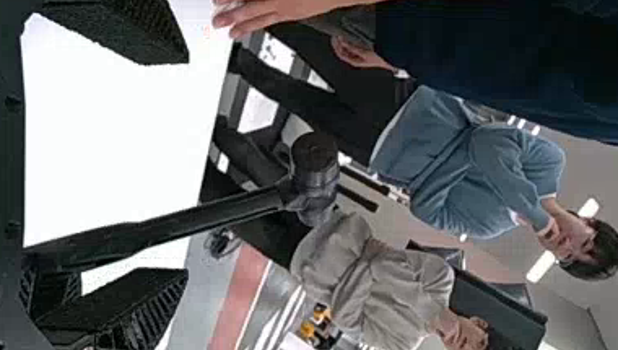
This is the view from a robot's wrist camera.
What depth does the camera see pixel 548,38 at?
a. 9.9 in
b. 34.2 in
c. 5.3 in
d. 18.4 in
d.
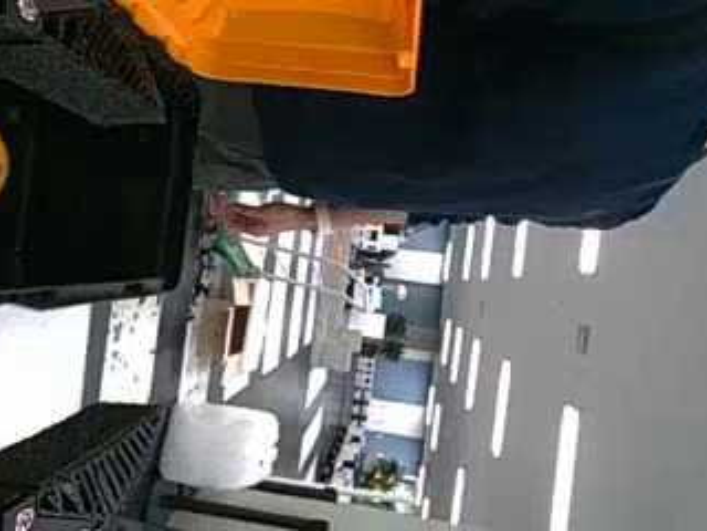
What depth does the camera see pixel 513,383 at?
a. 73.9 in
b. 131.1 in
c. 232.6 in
c.
